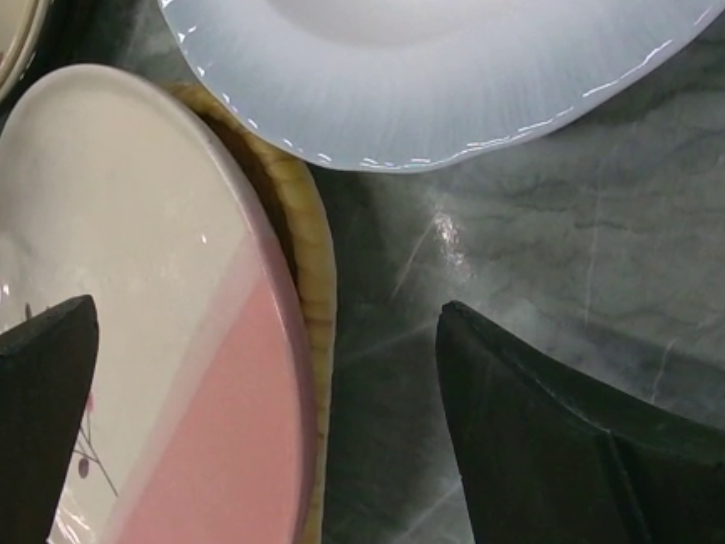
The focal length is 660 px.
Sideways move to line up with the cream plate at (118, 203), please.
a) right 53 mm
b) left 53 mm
b)

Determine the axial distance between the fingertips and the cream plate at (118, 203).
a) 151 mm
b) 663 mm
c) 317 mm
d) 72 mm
d)

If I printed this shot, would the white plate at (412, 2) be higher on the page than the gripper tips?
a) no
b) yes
b)

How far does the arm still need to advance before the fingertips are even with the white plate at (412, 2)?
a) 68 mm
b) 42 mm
a)

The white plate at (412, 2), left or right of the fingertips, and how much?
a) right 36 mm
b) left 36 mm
a)

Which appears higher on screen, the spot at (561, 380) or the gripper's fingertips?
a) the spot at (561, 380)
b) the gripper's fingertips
b)

